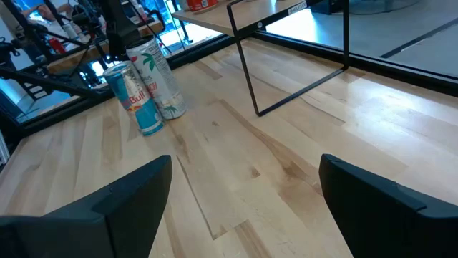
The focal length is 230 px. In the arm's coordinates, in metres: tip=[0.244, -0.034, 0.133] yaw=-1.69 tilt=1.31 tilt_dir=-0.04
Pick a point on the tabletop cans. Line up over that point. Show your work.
Tabletop cans: pixel (147, 97)
Spot straight below the gripper: below the image
Offset right in the image ≈ -0.193 m
Offset up in the image ≈ 0.310 m
Image right, in the arm's axes = (cos(yaw), sin(yaw)) = (cos(-1.69), sin(-1.69)) = (-0.119, -0.993)
Image up, in the arm's axes = (-sin(yaw), cos(yaw)) = (0.993, -0.119)
Move = offset right × image right + offset up × image up = -0.193 × (-0.119, -0.993) + 0.310 × (0.993, -0.119) = (0.331, 0.155) m
Goal = tip + move = (0.244, -0.034) + (0.331, 0.155) = (0.575, 0.121) m
Distance to move = √(0.331² + 0.155²) = 0.365 m
Lined up already (within 0.02 m)? 0.365 ≥ 0.02, so no
